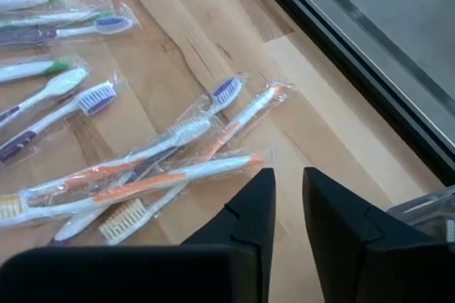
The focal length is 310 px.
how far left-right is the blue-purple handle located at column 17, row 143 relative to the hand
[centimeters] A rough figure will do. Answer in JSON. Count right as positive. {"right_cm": -19}
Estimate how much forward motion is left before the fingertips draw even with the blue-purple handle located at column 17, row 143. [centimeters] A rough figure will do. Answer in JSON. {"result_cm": 11}
